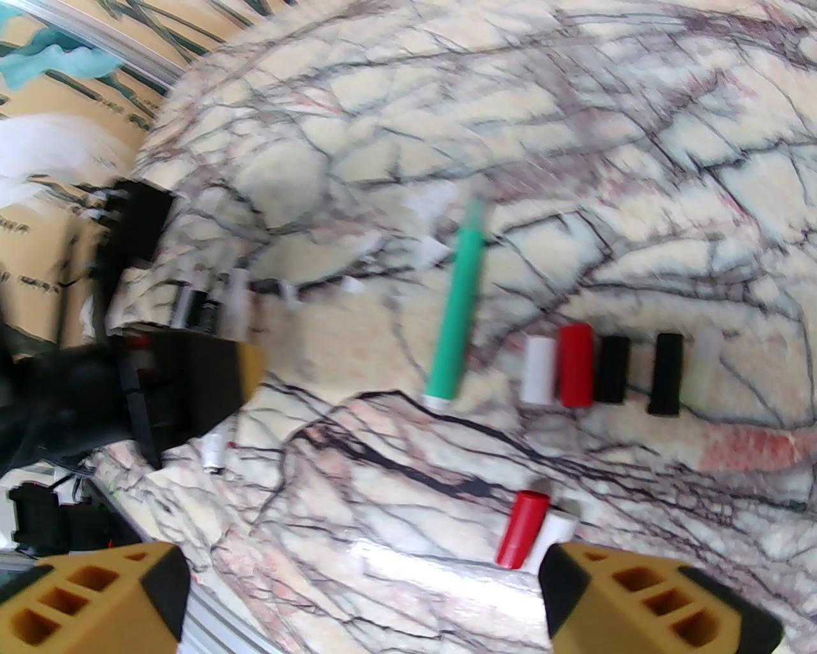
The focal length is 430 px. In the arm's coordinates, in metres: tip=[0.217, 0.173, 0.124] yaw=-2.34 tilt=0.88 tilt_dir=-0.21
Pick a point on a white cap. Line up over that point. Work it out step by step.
White cap: pixel (540, 348)
Spot straight below the gripper: (515, 481)
Offset right in the image: about 0.018 m
Offset up in the image: about 0.063 m
Image right, in the arm's axes = (cos(yaw), sin(yaw)) = (cos(-2.34), sin(-2.34)) = (-0.696, -0.718)
Image up, in the arm's axes = (-sin(yaw), cos(yaw)) = (0.718, -0.696)
Move = offset right * image right + offset up * image up = 0.018 * (-0.696, -0.718) + 0.063 * (0.718, -0.696) = (0.033, -0.057) m
Target = tip + move = (0.217, 0.173) + (0.033, -0.057) = (0.250, 0.116) m
Length of the move = sqrt(0.033^2 + (-0.057)^2) = 0.066 m
Lined up before moving (within 0.02 m)? 0.066 >= 0.02, so no
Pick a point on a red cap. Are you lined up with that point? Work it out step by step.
Red cap: pixel (532, 505)
Spot straight below the gripper: (515, 481)
Offset right in the image: about 0.012 m
Offset up in the image: about -0.009 m
Image right, in the arm's axes = (cos(yaw), sin(yaw)) = (cos(-2.34), sin(-2.34)) = (-0.696, -0.718)
Image up, in the arm's axes = (-sin(yaw), cos(yaw)) = (0.718, -0.696)
Move = offset right * image right + offset up * image up = 0.012 * (-0.696, -0.718) + (-0.009) * (0.718, -0.696) = (-0.015, -0.002) m
Target = tip + move = (0.217, 0.173) + (-0.015, -0.002) = (0.202, 0.171) m
Length of the move = sqrt((-0.015)^2 + (-0.002)^2) = 0.015 m
Lined up (within 0.02 m)? 0.015 < 0.02, so yes
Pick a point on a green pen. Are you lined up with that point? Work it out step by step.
Green pen: pixel (455, 332)
Spot straight below the gripper: (515, 481)
Offset right in the image: about -0.026 m
Offset up in the image: about 0.078 m
Image right, in the arm's axes = (cos(yaw), sin(yaw)) = (cos(-2.34), sin(-2.34)) = (-0.696, -0.718)
Image up, in the arm's axes = (-sin(yaw), cos(yaw)) = (0.718, -0.696)
Move = offset right * image right + offset up * image up = -0.026 * (-0.696, -0.718) + 0.078 * (0.718, -0.696) = (0.074, -0.036) m
Target = tip + move = (0.217, 0.173) + (0.074, -0.036) = (0.291, 0.137) m
Length of the move = sqrt(0.074^2 + (-0.036)^2) = 0.082 m
Lined up (within 0.02 m)? 0.082 >= 0.02, so no
